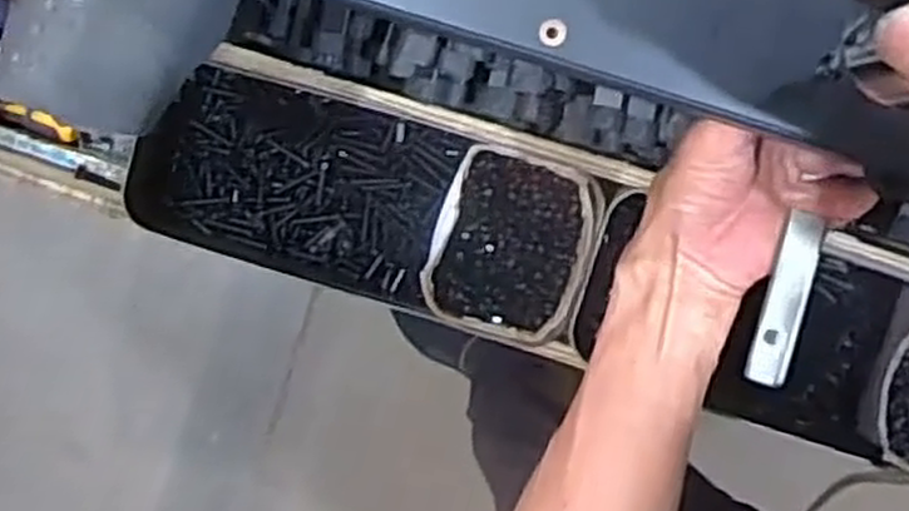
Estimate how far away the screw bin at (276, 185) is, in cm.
68.5
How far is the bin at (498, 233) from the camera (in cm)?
66.6
